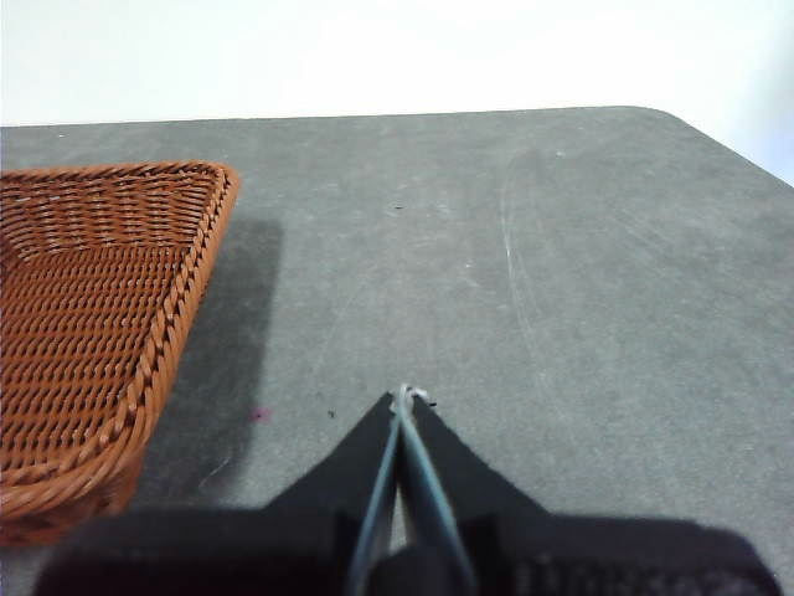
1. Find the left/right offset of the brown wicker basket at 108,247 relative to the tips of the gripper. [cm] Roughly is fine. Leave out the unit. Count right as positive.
-21
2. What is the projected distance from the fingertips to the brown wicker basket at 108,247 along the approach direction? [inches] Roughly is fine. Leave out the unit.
11
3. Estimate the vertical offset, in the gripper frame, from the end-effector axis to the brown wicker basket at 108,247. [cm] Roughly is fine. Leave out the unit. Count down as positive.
4
